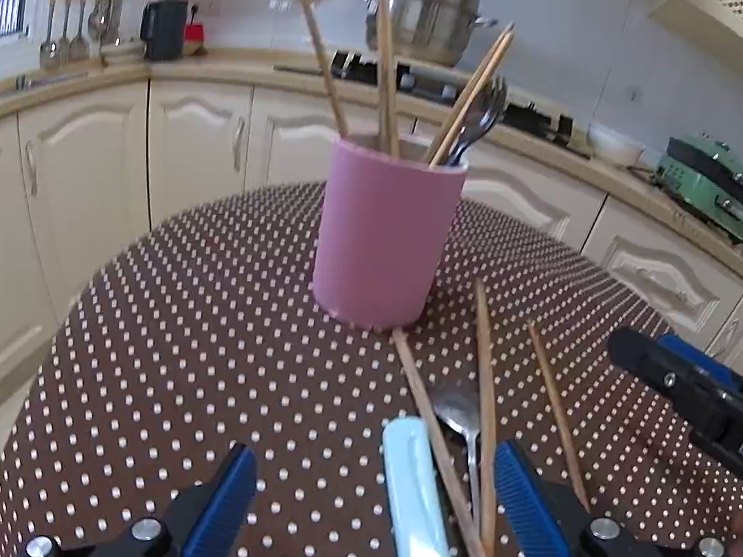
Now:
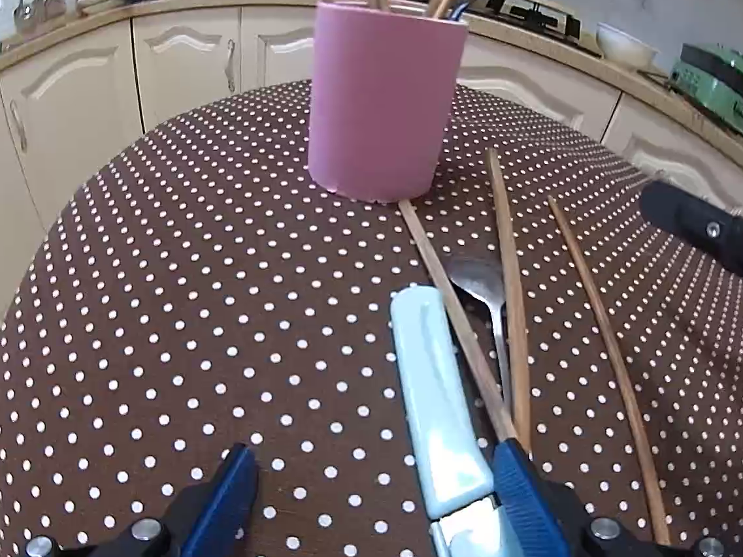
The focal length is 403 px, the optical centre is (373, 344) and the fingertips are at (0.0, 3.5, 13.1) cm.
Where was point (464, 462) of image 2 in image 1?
out of view
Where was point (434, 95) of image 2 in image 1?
[431, 233]
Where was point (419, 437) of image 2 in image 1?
[402, 544]
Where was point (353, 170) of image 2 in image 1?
[353, 298]
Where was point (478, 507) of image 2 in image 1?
out of view
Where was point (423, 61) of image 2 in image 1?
[423, 206]
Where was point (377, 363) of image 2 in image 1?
[369, 484]
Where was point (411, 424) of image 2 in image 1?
[395, 534]
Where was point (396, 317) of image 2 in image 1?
[386, 443]
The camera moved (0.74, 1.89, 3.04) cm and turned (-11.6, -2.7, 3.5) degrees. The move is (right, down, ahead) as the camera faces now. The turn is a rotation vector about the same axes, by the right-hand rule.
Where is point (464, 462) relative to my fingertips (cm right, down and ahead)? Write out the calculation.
In image 1: out of view, so can't triangulate
Estimated depth ~ 11.8 cm
Right of the camera ~ 2.8 cm
Down from the camera ~ 3.6 cm
Offset = (right, down, depth) - fingertips = (2.8, 3.6, 11.8) - (0.0, 3.5, 13.1) = (2.8, 0.1, -1.3) cm
Between the fingers? maybe
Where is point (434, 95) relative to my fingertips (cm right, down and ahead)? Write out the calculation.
In image 1: (431, 233)
Lens distortion: too large to triangulate
Estimated depth ~ 17.5 cm
Right of the camera ~ 3.1 cm
Down from the camera ~ -12.6 cm
Offset = (right, down, depth) - fingertips = (3.1, -12.6, 17.5) - (0.0, 3.5, 13.1) = (3.1, -16.1, 4.4) cm
Between the fingers? no
